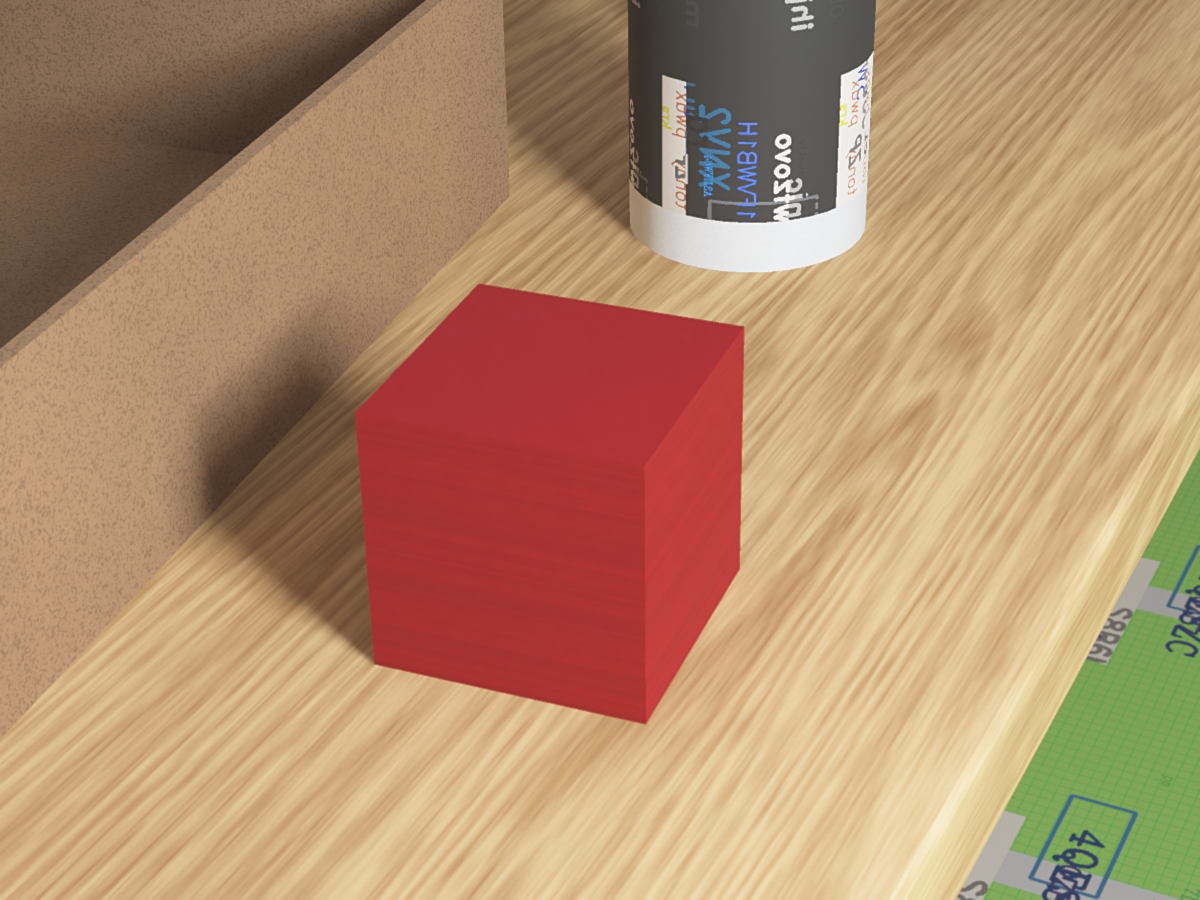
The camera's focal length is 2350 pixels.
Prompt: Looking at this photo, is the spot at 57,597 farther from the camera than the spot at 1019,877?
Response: No

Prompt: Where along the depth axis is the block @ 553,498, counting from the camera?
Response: 455 mm

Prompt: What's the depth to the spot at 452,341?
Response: 488 mm

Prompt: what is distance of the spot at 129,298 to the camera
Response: 494 mm

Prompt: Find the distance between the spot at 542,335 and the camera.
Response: 490 mm

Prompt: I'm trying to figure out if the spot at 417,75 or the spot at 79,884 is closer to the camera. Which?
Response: The spot at 79,884

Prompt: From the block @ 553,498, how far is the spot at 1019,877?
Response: 1032 mm

